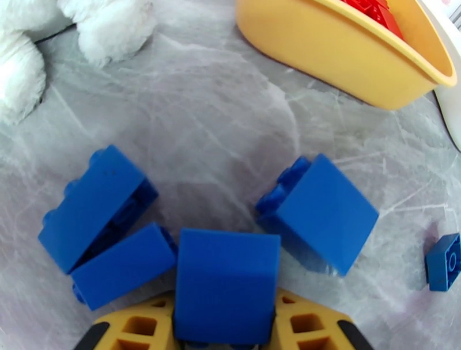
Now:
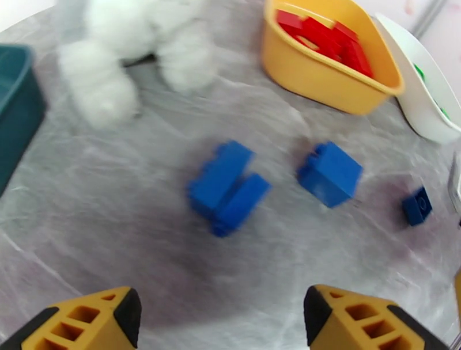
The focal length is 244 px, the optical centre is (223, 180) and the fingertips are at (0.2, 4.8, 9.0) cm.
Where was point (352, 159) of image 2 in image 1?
[358, 191]
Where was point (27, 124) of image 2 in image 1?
out of view
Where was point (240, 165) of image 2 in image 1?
[116, 198]
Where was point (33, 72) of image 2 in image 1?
out of view
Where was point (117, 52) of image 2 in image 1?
[4, 24]
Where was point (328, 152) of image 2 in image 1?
[308, 181]
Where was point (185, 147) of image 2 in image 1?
[82, 146]
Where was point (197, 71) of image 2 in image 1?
[116, 30]
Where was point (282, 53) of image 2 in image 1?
out of view
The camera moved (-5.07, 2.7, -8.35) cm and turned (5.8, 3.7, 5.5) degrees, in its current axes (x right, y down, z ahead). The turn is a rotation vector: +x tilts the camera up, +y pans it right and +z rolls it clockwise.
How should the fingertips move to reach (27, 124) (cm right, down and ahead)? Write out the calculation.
In image 1: out of view, so can't triangulate
Estimated depth: about 15.0 cm
Right of the camera: about -17.0 cm
Down from the camera: about -4.9 cm
Offset = (right, down, depth) - fingertips = (-17.0, -4.9, 15.0) - (0.2, 4.8, 9.0) = (-17.2, -9.7, 6.0) cm
Would closing now pinch that exact spot? no
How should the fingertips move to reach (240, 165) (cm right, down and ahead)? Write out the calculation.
In image 1: (116, 198)
Lens distortion: small
Corrected for the turn = (116, 198) rotated by (-5.8, -3.7, -5.5) degrees = (98, 236)
Disparity in x = 98 - 240 = -142 px
Pixels from centre = 98 - 223 = -125 px
Depth = (focal length * move right - pixels from centre * move ahead) / disparity = (244 * (-5.07) - (-125) * (-8.35)) / (-142) = (-1237.08 - 1043.75) / (-142) = -2280.83 / (-142) = 16.1 cm
Right of the camera = (x - centre x) * depth / focal length = (240 - 223) * 16.1 / 244 = 1.1 cm
Down from the camera = (y - centre y) * depth / focal length = (165 - 180) * 16.1 / 244 = -1.0 cm
Offset = (right, down, depth) - fingertips = (1.1, -1.0, 16.1) - (0.2, 4.8, 9.0) = (0.9, -5.8, 7.1) cm
Would closing now pinch that exact spot? no
